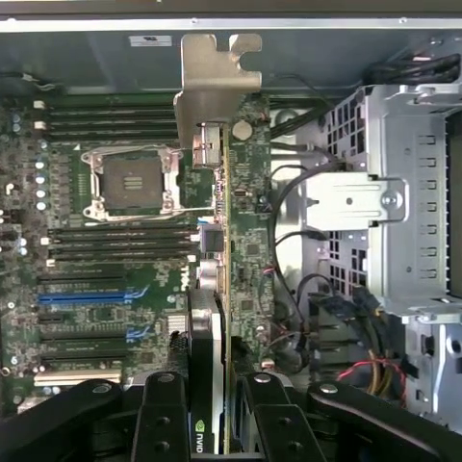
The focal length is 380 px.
In real life, the silver bracket seen at 347,201 is about 0.09 meters long.
Seen from the camera, the motherboard seen at 90,216 lies at a depth of 0.39 meters.
A gripper closing on the silver bracket seen at 347,201 needs an opening of about 0.05 meters.
The camera is separated from the silver bracket seen at 347,201 by 0.32 meters.
